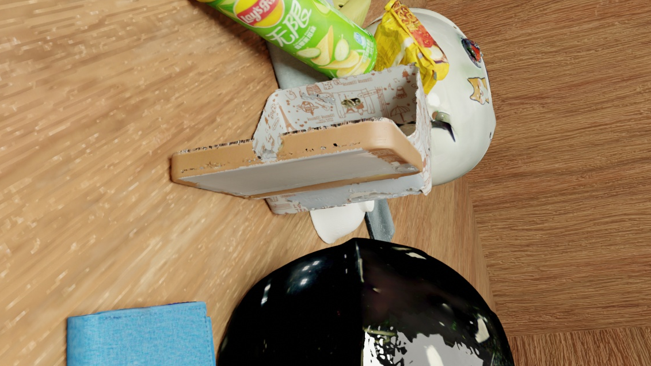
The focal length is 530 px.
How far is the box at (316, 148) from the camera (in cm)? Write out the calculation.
Edge pixels: (170, 164), (431, 127)
Real span ≈ 24.7 cm
Span in the image = √((431 - 170)² + (164 - 127)²) = 264 px
Depth = focal length · real span / span in the image = 530 · 24.7 / 264 = 49.6 cm
